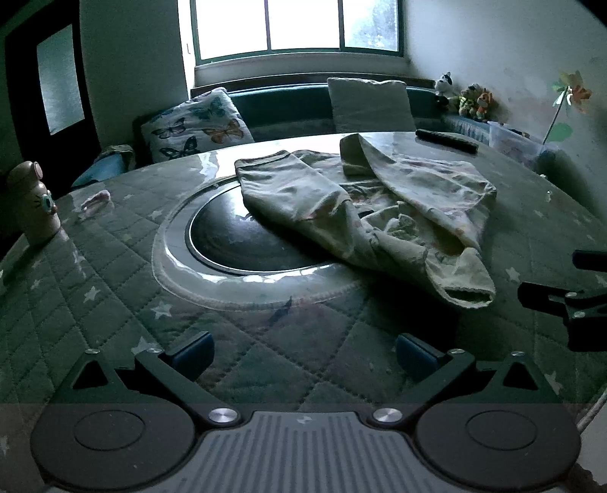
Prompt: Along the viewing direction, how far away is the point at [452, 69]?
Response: Its depth is about 167.6 cm.

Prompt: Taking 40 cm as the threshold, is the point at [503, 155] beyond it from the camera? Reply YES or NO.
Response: YES

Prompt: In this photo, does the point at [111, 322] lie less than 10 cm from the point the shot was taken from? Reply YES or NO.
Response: NO

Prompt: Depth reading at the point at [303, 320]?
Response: The depth is 21.0 cm.

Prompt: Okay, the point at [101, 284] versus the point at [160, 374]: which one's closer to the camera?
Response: The point at [160, 374], it seems.

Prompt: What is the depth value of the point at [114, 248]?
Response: Close to 30.1 cm.

